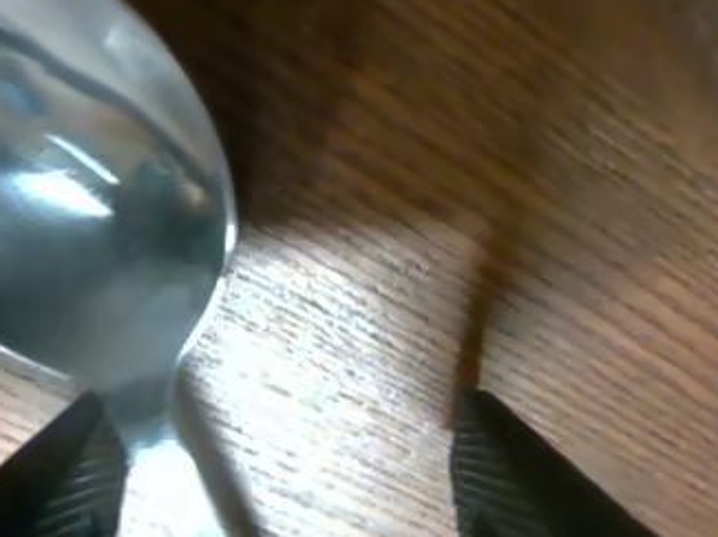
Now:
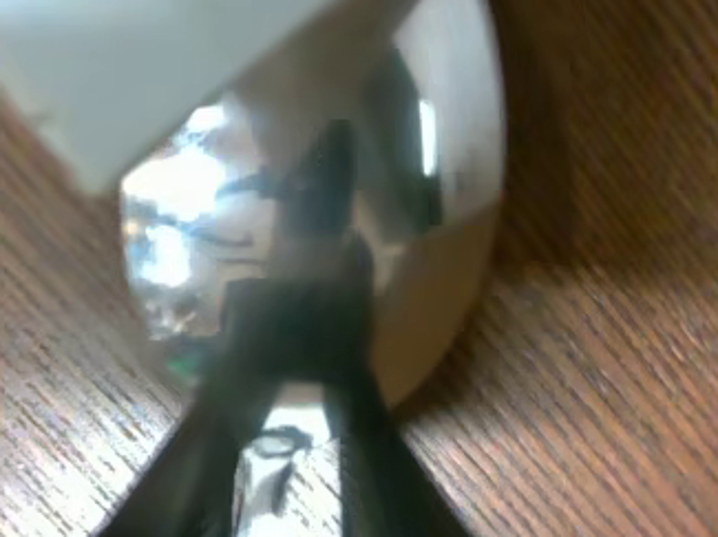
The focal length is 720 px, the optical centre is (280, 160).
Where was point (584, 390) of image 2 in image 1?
out of view
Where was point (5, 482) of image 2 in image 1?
out of view
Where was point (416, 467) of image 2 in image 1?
on the gripper
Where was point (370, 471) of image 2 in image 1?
on the gripper
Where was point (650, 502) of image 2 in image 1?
out of view
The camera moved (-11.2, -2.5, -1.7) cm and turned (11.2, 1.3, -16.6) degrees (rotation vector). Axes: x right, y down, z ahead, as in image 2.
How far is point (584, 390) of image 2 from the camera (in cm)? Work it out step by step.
Same point in image 1: out of view, so can't triangulate
Depth by eye ≈ 9.7 cm
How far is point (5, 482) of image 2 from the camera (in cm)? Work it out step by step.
Same point in image 1: out of view, so can't triangulate
Depth by eye ≈ 10.0 cm
